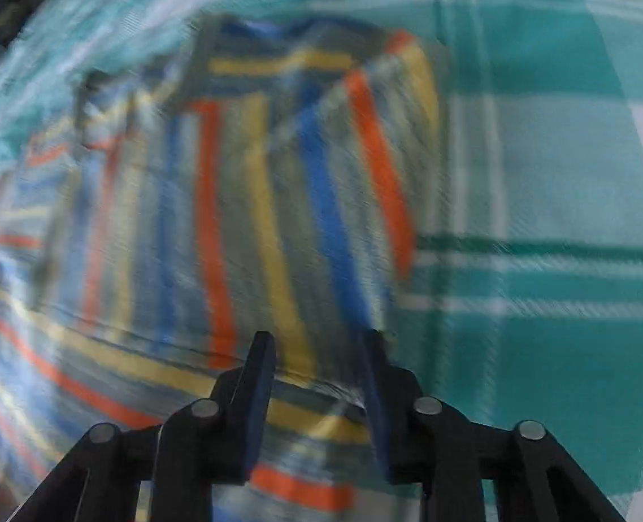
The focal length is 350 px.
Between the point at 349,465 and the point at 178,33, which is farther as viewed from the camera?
the point at 178,33

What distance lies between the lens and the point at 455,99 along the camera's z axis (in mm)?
125

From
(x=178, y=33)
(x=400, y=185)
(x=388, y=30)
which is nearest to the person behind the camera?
(x=400, y=185)

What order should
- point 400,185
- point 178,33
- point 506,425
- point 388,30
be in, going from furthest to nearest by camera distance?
point 178,33, point 388,30, point 400,185, point 506,425

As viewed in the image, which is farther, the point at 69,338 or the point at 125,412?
the point at 69,338

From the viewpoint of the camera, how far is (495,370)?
97 mm

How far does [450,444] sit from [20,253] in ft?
0.971

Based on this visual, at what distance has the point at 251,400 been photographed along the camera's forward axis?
0.265 ft

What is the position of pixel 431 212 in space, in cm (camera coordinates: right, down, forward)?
(3.9, -1.7, 11.6)

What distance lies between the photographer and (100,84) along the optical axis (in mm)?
216

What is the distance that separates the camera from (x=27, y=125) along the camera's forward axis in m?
0.271

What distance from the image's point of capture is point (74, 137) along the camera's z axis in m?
0.206

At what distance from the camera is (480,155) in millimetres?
116

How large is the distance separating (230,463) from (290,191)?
98mm

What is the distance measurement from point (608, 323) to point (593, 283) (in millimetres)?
15

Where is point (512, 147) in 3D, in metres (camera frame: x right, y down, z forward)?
(0.073, -0.043, 0.113)

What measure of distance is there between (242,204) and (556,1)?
0.663ft

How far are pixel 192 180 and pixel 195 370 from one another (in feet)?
0.272

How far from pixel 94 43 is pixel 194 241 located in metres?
0.328

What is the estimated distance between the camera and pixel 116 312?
0.141 metres

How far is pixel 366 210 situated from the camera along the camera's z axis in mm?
122

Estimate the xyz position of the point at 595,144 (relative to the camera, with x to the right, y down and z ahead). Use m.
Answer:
(0.110, -0.045, 0.100)

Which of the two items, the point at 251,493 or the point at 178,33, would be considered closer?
the point at 251,493
